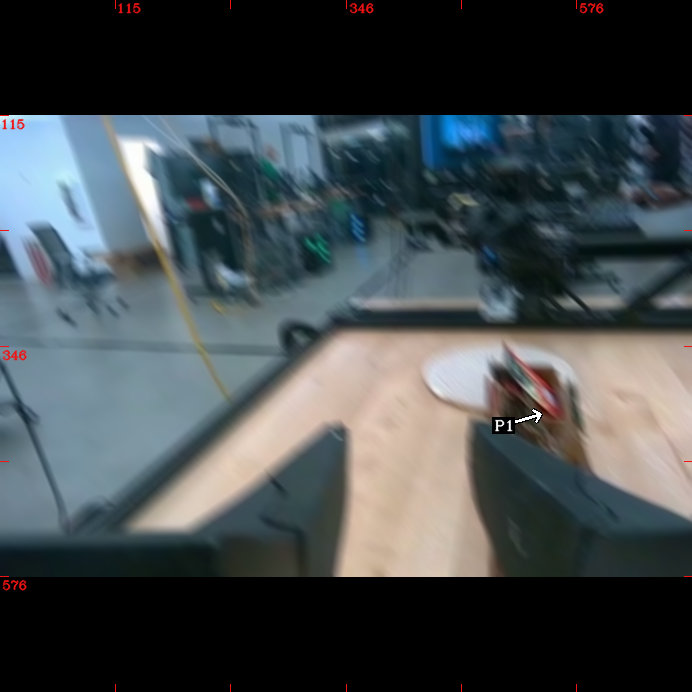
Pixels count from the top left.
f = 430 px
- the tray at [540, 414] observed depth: 38.2 centimetres
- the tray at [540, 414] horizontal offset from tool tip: right 14.5 centimetres
